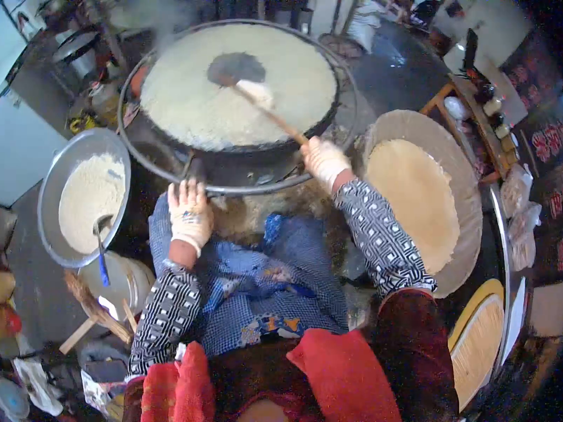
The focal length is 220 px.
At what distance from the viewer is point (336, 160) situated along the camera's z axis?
420 mm

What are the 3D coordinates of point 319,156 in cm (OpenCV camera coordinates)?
(8.0, -11.1, 43.2)

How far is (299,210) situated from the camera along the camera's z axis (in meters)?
1.021

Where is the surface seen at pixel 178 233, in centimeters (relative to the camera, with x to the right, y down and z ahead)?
(-20.1, 4.5, 39.1)

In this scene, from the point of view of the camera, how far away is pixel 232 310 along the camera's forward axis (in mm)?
392

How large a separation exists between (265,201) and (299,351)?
830mm

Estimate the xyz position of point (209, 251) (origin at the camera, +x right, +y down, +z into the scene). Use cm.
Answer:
(-19.1, 10.9, 54.4)

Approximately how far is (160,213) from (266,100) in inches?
15.32

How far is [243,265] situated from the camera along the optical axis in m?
0.549

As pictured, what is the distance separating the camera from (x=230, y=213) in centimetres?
96.7

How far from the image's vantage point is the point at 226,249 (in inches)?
22.45

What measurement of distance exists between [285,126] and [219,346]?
50.6 cm

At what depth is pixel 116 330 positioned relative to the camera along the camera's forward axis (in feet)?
1.431

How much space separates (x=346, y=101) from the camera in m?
1.184

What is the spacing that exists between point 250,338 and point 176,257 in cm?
20.0

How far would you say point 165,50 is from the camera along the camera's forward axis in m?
0.514
